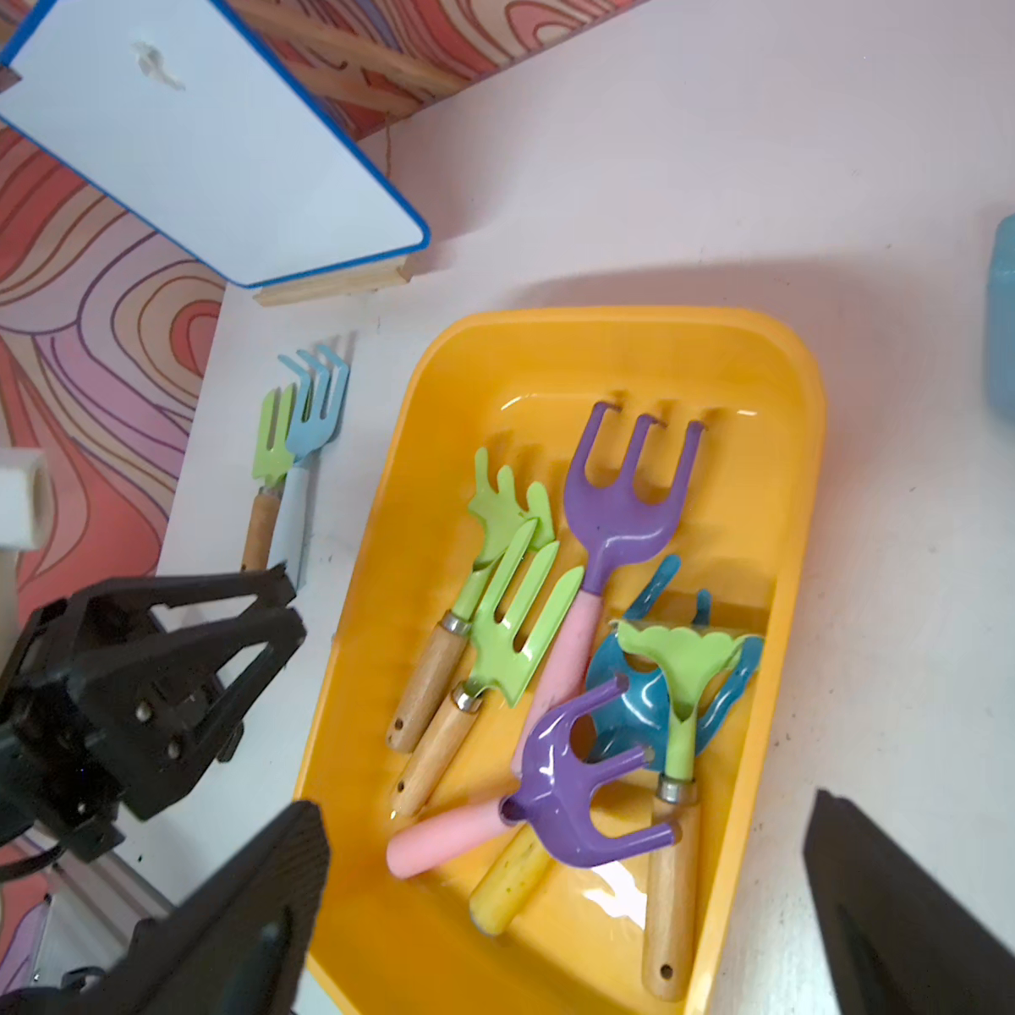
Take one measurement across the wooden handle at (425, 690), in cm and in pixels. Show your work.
Real size ≈ 8.2 cm
Edge pixels: (398, 751), (452, 631)
Size in pixels = sqrt((452 - 398)^2 + (751 - 631)^2) = 132 px
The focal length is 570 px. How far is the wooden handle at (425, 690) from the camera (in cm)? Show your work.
Depth = focal length * real size / size in pixels = 570 * 8.2 / 132 = 35.4 cm
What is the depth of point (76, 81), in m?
0.347
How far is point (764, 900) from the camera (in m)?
0.262
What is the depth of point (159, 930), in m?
0.067
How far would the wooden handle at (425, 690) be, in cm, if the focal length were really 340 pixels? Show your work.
Depth = focal length * real size / size in pixels = 340 * 8.2 / 132 = 21.1 cm
